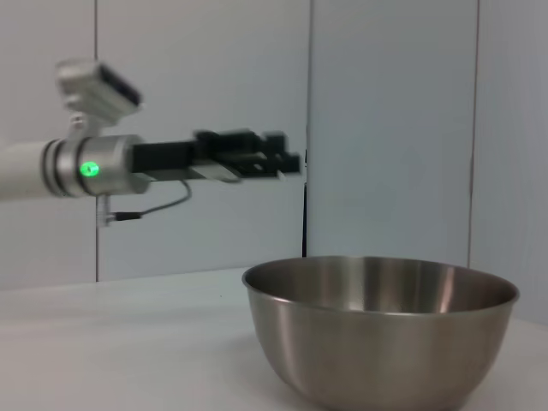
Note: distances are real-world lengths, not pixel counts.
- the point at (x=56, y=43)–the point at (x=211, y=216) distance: 14.3 inches.
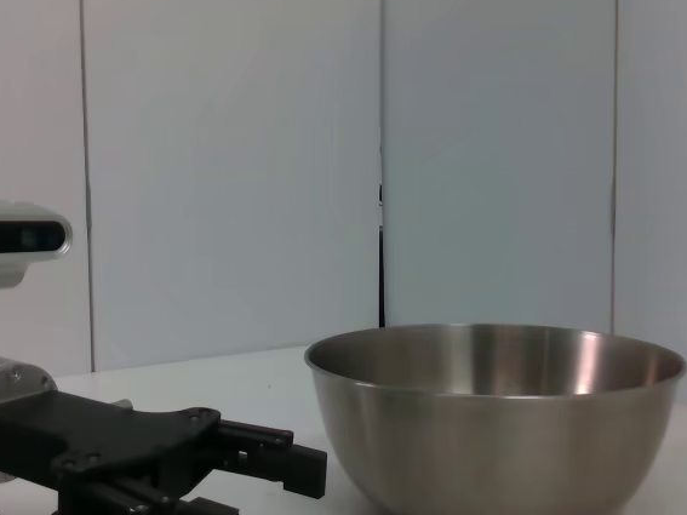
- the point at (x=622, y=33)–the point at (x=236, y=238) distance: 19.3 inches.
